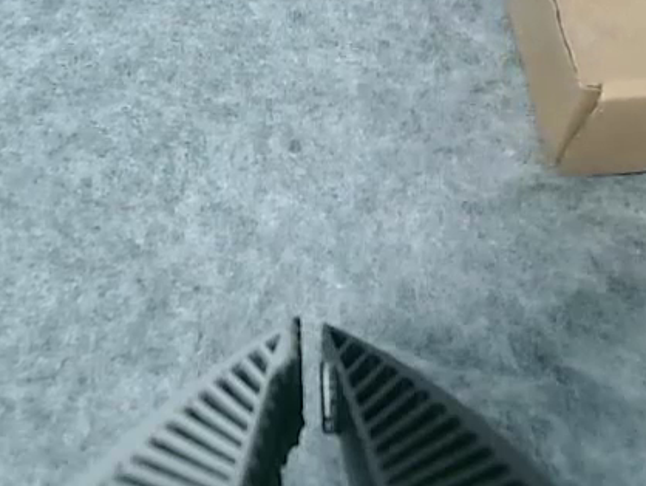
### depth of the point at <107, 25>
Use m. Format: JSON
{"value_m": 0.220}

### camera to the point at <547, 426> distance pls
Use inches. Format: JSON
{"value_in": 6.3}

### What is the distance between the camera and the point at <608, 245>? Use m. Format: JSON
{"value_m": 0.178}

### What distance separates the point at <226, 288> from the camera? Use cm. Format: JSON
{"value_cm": 18.1}

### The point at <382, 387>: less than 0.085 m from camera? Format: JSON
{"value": false}

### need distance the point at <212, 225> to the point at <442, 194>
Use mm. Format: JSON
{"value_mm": 62}

